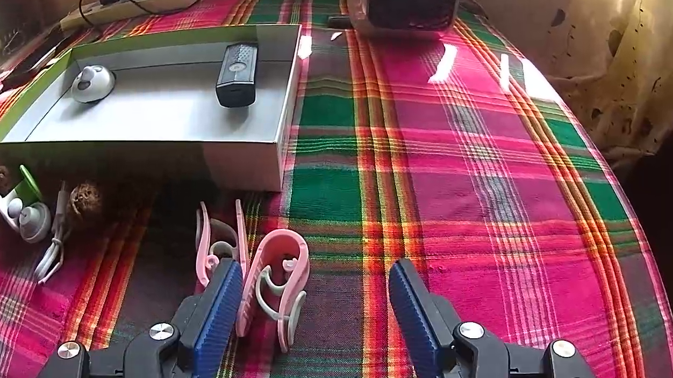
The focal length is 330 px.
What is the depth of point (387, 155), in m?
0.20
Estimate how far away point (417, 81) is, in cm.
25.8
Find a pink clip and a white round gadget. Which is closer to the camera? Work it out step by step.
Pink clip: pixel (217, 239), depth ≈ 14.3 cm
White round gadget: pixel (95, 81), depth ≈ 23.4 cm
Comparison: 14.3 < 23.4
Answer: pink clip
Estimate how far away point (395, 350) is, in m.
0.12
